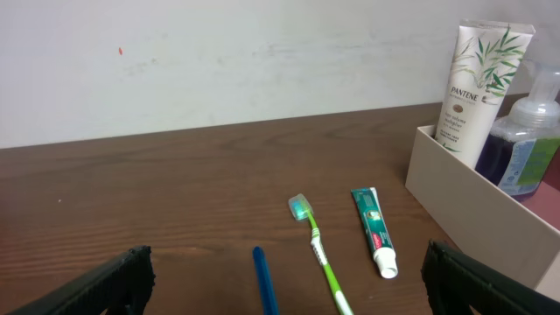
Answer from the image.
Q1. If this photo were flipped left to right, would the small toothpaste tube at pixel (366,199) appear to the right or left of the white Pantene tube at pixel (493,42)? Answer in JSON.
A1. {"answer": "right"}

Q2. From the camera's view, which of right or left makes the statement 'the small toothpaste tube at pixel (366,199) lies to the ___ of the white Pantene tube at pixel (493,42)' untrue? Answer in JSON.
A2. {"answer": "right"}

